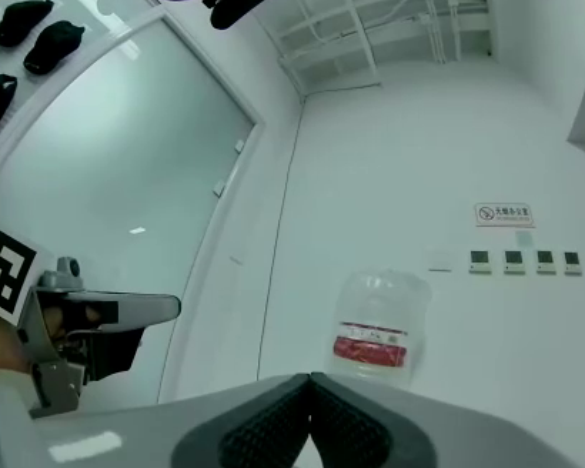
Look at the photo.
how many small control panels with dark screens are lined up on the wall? four panels
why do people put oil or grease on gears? it cuts down friction so the gears run smoothly and wear out more slowly.
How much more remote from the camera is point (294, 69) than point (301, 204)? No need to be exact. 634 mm
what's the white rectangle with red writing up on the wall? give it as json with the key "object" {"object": "no smoking sign"}
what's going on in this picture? a tilted view of a white-walled room with a frosted glass panel, a clear plastic package with a red label, and a hand-held gripper device on the left.
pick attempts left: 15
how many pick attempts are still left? there are 15 pick attempts left.
